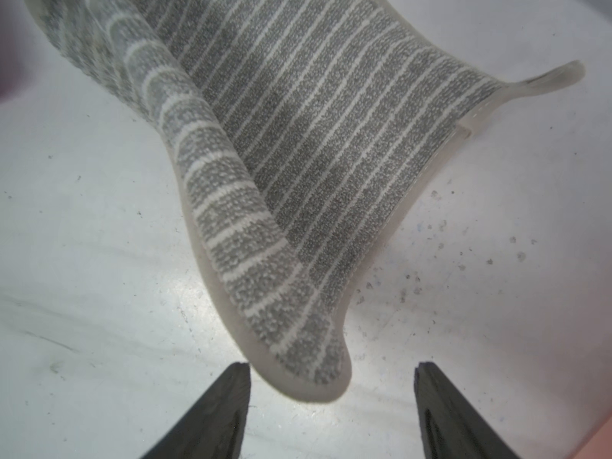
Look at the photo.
Query: In the wrist-mounted camera's frame, is an up or a down shift needed to point at the cloth located at (314, 139)?
Result: up
Query: Compute the depth of the cloth located at (314, 139) in camera coordinates.
Result: 15.6 cm
Query: By how much, and which way, is the cloth located at (314, 139) off to the side of the gripper?
Result: 1.5 cm left
